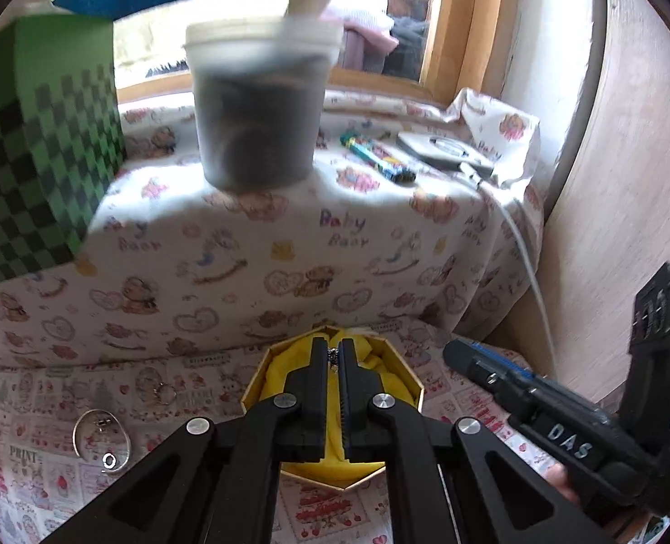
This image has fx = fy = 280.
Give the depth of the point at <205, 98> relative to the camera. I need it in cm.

11.9 cm

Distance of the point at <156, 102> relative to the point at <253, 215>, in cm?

15.3 cm

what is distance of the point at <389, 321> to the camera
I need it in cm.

28.8 cm

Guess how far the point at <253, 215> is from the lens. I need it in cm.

14.9 cm

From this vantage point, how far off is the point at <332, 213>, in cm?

16.5 cm

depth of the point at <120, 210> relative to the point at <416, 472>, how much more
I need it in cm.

7.9 cm

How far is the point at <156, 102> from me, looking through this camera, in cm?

16.6 cm

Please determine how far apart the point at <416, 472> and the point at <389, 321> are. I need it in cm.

24.2 cm

